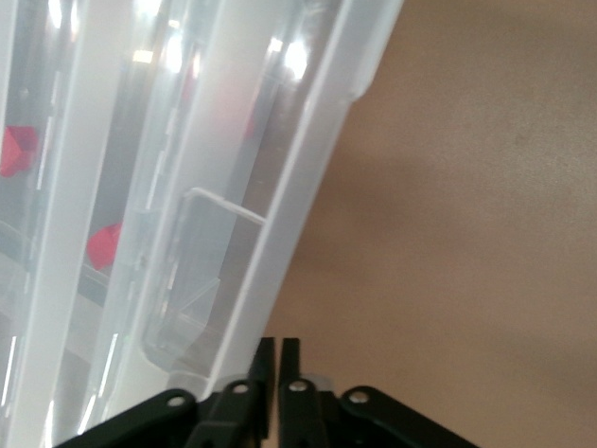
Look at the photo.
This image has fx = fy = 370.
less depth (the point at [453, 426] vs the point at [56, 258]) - the point at [56, 258]
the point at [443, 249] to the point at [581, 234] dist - 9.4 centimetres
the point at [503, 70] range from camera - 25.6 centimetres
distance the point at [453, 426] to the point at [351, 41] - 32.4 centimetres
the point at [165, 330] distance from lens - 21.4 centimetres
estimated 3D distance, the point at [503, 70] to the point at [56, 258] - 31.3 centimetres
